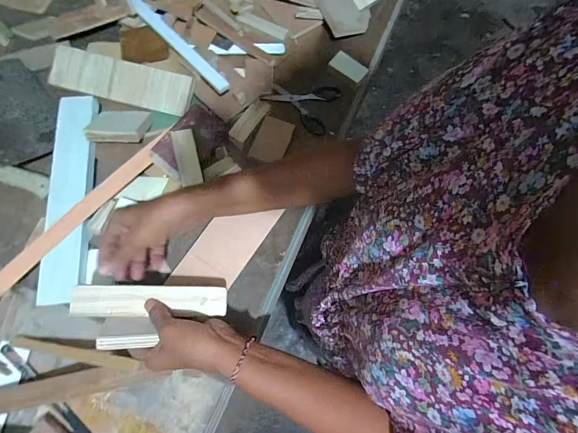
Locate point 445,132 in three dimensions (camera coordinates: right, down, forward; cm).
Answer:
(12.8, -6.9, 25.4)

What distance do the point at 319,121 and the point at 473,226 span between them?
0.36 m

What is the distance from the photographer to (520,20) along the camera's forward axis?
193.3 cm

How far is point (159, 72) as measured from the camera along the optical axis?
0.51 meters

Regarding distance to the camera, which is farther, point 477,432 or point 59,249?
point 59,249

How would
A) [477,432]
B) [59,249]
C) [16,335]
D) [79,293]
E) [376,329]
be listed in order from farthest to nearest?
[16,335] > [59,249] > [79,293] > [376,329] > [477,432]

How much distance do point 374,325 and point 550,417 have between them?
128 mm

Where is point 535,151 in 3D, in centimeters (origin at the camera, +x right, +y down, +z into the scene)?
(15.0, -4.0, 18.9)

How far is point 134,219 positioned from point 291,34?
1.498 feet

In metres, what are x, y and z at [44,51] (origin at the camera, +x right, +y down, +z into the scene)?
(-0.418, -0.284, 0.533)

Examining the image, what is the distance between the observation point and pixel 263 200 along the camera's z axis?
0.36m

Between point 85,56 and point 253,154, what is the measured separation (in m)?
0.33

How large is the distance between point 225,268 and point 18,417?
0.35 m

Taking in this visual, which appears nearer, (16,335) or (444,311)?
(444,311)

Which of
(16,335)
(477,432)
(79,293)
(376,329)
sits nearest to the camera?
(477,432)

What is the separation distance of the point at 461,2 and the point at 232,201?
2.49 m

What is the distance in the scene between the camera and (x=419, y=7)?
6.298 ft

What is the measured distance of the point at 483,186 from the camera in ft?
0.70

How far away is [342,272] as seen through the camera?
36.7cm

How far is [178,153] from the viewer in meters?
0.44

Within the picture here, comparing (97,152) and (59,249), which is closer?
(59,249)

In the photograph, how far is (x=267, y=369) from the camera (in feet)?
1.01

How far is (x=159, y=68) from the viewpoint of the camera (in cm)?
51.3
